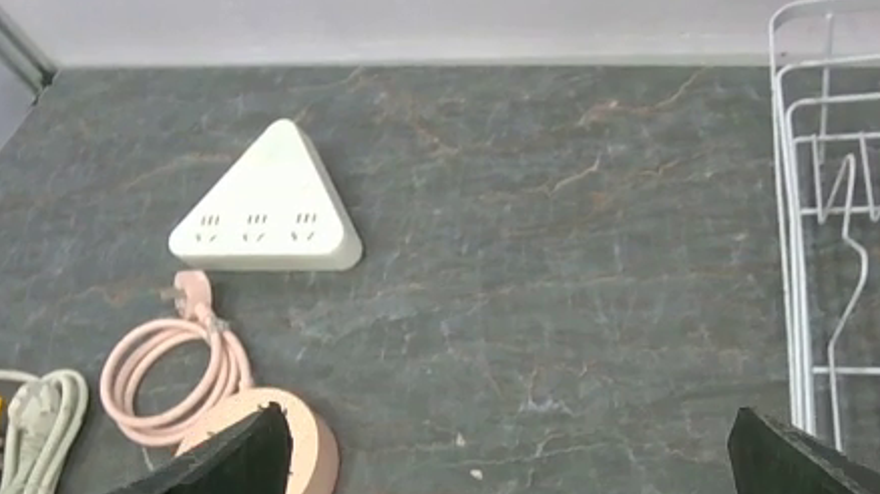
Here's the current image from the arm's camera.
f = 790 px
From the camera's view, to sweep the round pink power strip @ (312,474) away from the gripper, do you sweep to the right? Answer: no
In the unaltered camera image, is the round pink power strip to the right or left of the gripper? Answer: left
